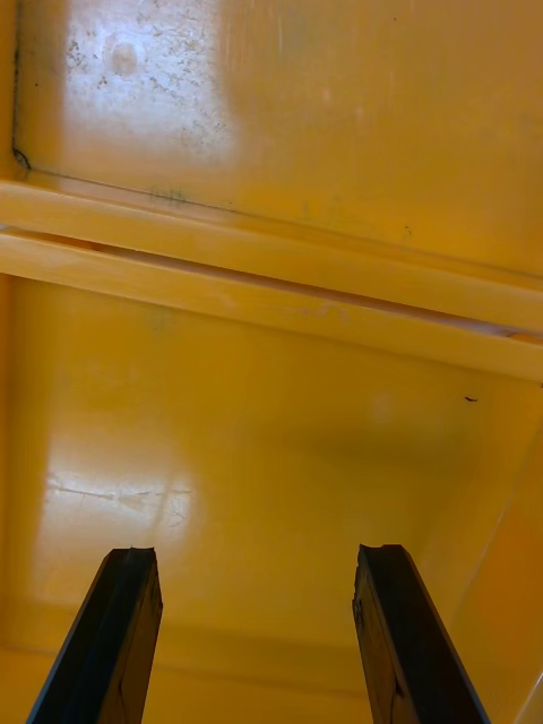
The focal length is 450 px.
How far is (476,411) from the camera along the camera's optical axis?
0.249 m

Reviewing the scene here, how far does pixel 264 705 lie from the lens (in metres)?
0.306

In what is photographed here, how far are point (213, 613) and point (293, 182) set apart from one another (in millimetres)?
270

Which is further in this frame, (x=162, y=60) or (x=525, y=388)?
(x=525, y=388)

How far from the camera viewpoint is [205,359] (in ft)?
0.778

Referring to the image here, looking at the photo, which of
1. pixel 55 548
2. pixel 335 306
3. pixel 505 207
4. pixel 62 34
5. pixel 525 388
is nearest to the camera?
pixel 335 306

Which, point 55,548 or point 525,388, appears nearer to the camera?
point 525,388

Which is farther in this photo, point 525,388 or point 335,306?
point 525,388

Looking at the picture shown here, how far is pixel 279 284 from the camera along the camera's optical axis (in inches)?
6.49

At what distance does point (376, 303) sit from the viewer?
0.168 metres

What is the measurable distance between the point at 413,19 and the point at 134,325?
0.190 meters

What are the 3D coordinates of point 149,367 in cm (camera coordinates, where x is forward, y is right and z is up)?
(23.8, -5.9, -0.9)

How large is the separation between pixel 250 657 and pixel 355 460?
166 millimetres

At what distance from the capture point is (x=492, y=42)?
19.4 centimetres

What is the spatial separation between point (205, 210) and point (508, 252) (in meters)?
0.152

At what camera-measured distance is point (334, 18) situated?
19.1 cm

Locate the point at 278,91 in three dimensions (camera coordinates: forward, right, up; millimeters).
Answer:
(199, 8, 117)

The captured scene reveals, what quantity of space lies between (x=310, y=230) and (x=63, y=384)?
0.505ft

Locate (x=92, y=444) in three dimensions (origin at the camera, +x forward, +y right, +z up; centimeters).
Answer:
(25.2, -9.6, -5.3)

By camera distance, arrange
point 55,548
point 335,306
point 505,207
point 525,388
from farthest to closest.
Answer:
1. point 55,548
2. point 525,388
3. point 505,207
4. point 335,306

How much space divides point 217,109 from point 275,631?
31.5cm

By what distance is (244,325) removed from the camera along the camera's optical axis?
23.3cm

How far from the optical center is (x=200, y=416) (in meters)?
0.248
